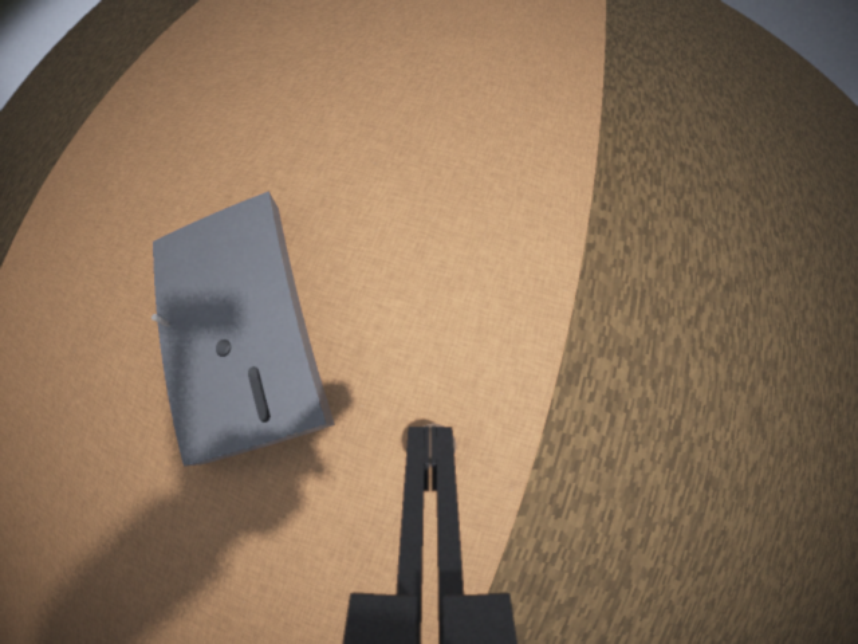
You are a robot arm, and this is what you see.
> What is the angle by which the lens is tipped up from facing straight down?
16°
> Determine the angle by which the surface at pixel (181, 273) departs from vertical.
90°
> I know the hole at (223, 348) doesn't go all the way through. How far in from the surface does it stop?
16 mm
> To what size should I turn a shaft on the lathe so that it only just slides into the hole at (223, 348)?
14 mm
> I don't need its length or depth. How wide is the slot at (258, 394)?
9 mm
